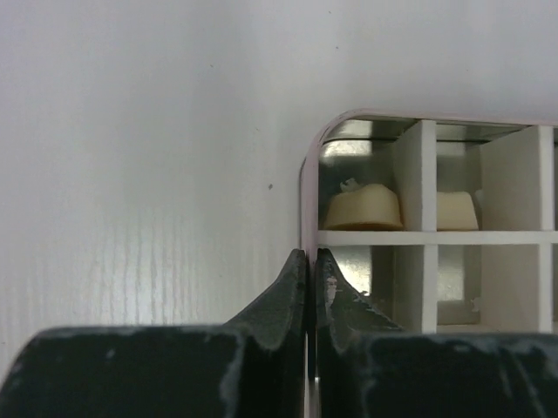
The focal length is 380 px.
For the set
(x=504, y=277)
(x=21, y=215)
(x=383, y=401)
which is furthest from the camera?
(x=21, y=215)

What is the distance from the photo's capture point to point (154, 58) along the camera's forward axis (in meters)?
0.181

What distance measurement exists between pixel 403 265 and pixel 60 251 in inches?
6.01

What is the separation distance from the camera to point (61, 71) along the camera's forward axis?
180 mm

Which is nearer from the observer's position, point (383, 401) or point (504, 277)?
point (383, 401)

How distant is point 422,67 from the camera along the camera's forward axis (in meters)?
0.184

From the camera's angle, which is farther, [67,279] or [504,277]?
[67,279]

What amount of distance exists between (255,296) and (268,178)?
0.185ft

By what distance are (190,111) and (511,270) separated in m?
0.160

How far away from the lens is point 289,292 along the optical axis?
99 mm

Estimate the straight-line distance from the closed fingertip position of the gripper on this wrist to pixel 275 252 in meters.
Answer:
0.036

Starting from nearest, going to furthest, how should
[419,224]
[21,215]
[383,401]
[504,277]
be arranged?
[383,401] → [419,224] → [504,277] → [21,215]

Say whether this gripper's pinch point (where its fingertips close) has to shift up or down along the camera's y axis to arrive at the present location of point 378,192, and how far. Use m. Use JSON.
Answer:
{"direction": "up", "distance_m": 0.025}

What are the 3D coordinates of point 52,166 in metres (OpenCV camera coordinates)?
(-0.101, -0.019, 0.179)

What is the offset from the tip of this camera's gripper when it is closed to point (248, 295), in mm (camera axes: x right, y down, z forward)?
(-27, 22, 32)

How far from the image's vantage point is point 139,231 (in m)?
0.180

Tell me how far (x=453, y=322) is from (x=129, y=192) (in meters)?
0.163

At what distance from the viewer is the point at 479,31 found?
186 millimetres

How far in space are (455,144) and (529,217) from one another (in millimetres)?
48

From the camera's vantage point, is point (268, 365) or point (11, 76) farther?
point (11, 76)

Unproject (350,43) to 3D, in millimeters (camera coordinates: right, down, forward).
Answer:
(36, -82, 184)

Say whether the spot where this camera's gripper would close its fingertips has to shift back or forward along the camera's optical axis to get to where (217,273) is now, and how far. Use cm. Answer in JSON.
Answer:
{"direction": "forward", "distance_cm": 3.2}

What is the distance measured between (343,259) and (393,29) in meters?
0.118

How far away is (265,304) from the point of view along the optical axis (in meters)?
0.092

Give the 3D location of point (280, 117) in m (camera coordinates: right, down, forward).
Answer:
(0.001, -0.044, 0.182)

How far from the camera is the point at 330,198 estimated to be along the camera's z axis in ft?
0.551

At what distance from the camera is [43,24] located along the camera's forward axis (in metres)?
0.180
